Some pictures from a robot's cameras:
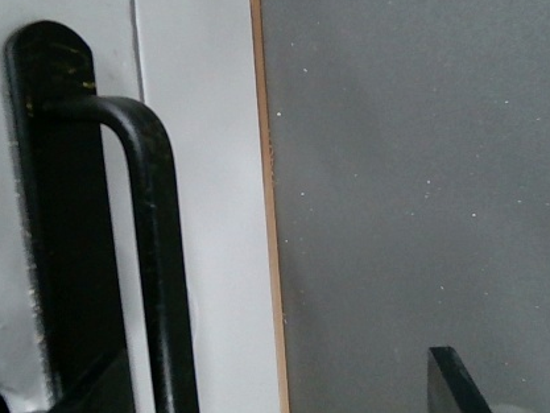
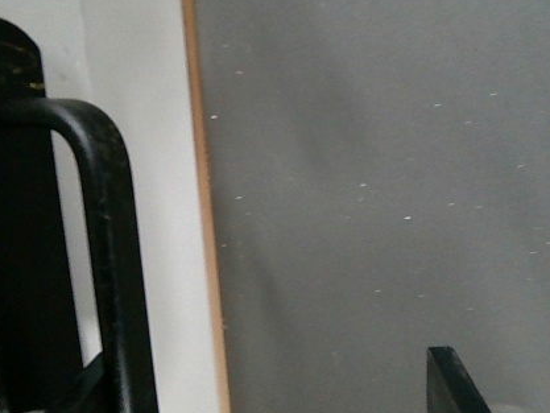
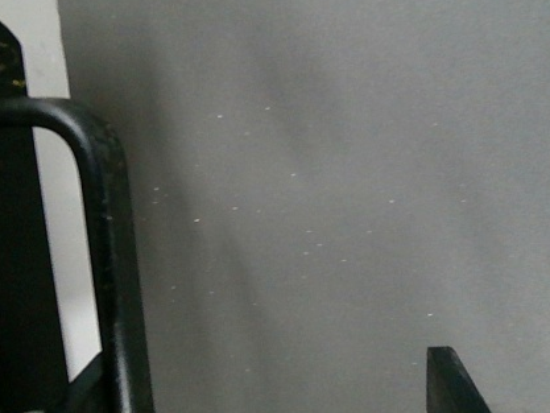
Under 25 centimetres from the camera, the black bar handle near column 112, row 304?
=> yes
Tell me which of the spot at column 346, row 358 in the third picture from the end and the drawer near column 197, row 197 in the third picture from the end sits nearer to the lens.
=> the drawer near column 197, row 197 in the third picture from the end
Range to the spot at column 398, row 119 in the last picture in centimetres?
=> 25.9 centimetres
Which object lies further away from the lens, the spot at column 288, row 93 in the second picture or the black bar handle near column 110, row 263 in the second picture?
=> the spot at column 288, row 93 in the second picture
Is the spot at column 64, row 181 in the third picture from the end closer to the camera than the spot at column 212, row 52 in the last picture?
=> yes
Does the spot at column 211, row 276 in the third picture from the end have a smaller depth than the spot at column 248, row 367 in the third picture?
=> yes
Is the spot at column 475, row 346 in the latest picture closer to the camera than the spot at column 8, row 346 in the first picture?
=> no
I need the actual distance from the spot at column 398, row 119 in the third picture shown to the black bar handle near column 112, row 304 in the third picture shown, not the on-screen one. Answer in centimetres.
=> 18.1 centimetres
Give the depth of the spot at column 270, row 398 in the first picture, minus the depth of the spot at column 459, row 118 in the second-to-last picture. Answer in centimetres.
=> 4.7 centimetres
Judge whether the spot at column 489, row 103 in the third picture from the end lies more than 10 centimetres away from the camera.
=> yes
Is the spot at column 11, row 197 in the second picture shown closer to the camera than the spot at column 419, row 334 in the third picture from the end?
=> yes
